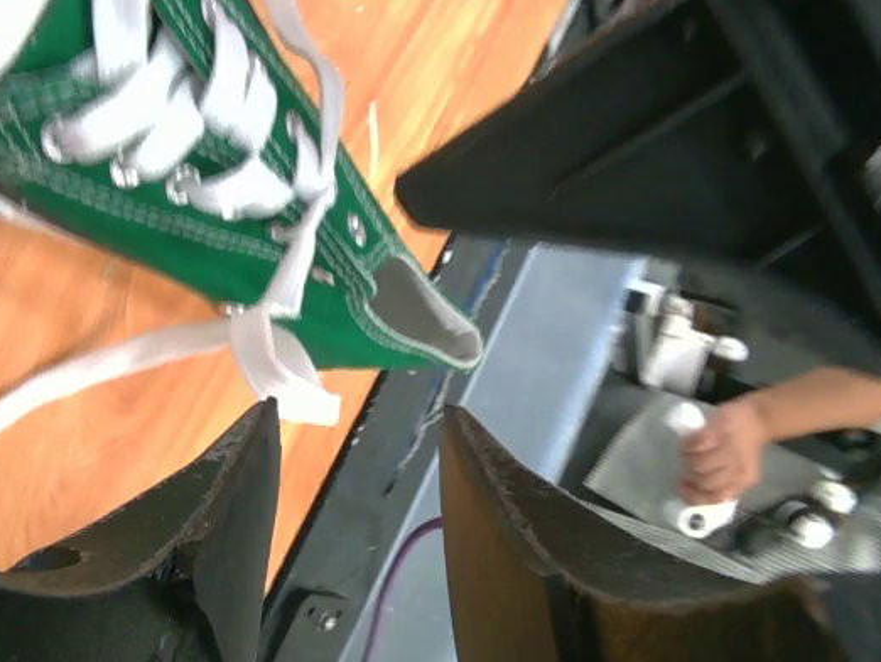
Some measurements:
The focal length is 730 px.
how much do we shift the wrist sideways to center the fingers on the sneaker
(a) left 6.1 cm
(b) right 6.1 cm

a

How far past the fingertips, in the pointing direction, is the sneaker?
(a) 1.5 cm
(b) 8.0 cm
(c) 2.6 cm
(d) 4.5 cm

d

